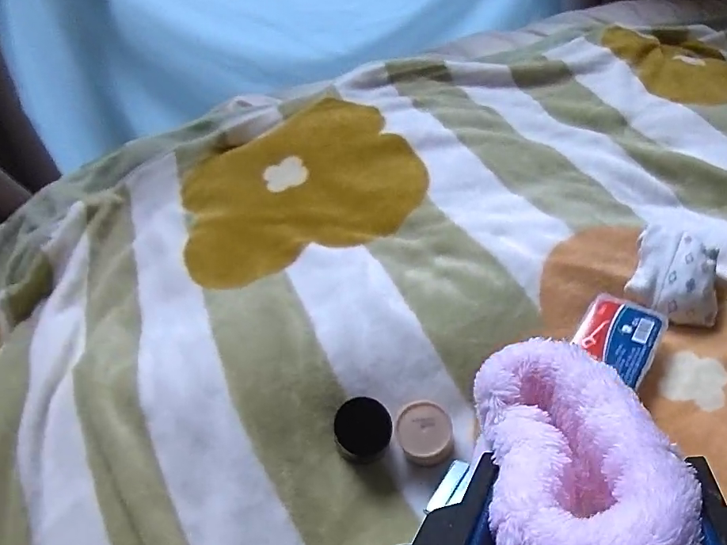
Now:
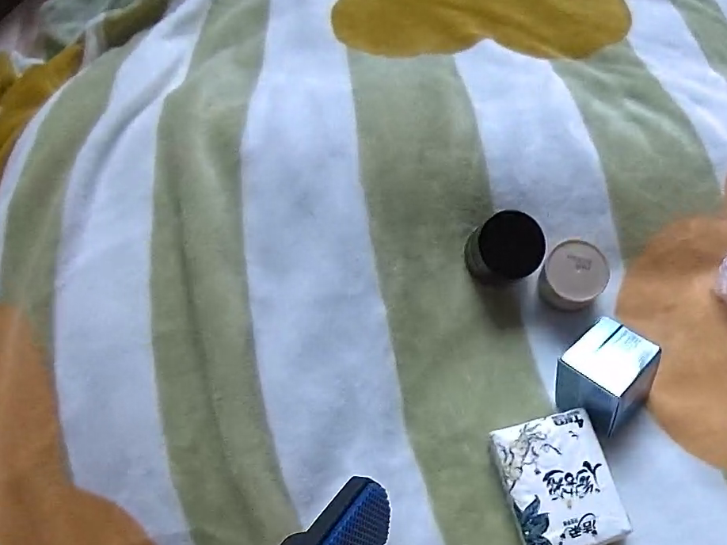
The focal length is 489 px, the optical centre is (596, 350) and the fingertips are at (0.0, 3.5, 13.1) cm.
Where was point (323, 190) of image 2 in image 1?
[210, 425]
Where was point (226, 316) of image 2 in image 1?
out of view
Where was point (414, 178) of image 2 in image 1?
[276, 395]
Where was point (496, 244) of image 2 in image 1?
[349, 431]
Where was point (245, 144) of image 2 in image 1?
[143, 401]
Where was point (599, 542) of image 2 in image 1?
out of view
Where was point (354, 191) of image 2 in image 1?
[233, 420]
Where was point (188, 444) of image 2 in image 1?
out of view
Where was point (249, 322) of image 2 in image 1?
out of view
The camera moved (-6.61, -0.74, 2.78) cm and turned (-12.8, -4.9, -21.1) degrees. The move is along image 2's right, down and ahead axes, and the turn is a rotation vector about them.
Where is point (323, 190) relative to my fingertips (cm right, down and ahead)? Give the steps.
Same point in image 1: (210, 425)
Lens distortion: too large to triangulate
Estimated depth ≈ 21.3 cm
Right of the camera ≈ -14.0 cm
Down from the camera ≈ -8.2 cm
From the fingertips = (right, down, depth) − fingertips = (-14.0, -8.2, 21.3) − (0.0, 3.5, 13.1) = (-14.0, -11.7, 8.2) cm
Is that point where the fingertips would close? no
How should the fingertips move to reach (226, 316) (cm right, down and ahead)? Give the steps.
Same point in image 1: out of view, so can't triangulate
Estimated depth ≈ 18.0 cm
Right of the camera ≈ -17.3 cm
Down from the camera ≈ -1.6 cm
From the fingertips = (right, down, depth) − fingertips = (-17.3, -1.6, 18.0) − (0.0, 3.5, 13.1) = (-17.3, -5.1, 4.9) cm
Is that point where the fingertips would close? no
